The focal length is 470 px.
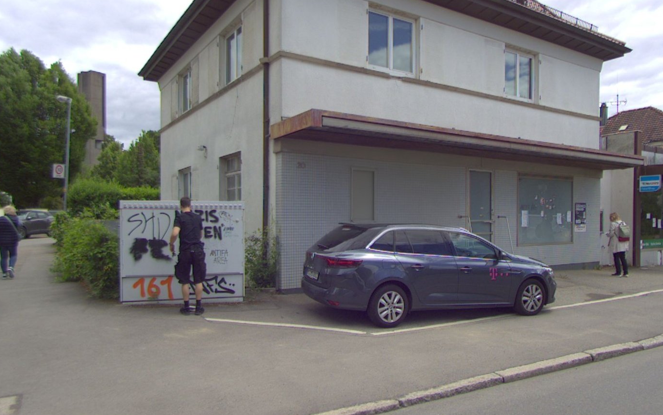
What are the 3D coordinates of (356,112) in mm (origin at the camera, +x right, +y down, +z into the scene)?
(533, -1925, 10043)

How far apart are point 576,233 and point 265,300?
10.4m

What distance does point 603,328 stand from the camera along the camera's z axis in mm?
7110

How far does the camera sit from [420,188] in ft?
36.2

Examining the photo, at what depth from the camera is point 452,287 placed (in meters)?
7.34

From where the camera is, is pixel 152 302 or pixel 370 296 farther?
pixel 152 302

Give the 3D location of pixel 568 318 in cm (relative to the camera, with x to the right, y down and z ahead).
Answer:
(388, 174, 775)

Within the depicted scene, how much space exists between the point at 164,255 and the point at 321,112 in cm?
346

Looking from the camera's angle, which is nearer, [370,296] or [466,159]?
[370,296]

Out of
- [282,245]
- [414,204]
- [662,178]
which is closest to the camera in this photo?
[282,245]

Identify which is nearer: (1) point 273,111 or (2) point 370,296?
(2) point 370,296

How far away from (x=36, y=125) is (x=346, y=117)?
29381 mm

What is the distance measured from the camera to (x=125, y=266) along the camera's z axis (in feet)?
25.0

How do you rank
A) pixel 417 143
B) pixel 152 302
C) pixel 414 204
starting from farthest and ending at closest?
pixel 414 204
pixel 417 143
pixel 152 302

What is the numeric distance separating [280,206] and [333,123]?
74.9 inches

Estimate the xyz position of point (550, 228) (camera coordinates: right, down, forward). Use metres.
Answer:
(6.46, 0.61, 13.98)

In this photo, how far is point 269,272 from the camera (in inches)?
360

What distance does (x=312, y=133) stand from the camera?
873 cm

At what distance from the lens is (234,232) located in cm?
810

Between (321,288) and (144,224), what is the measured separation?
3.13m

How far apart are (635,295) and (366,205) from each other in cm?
587

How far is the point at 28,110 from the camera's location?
30.2m

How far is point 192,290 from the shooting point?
7.22m
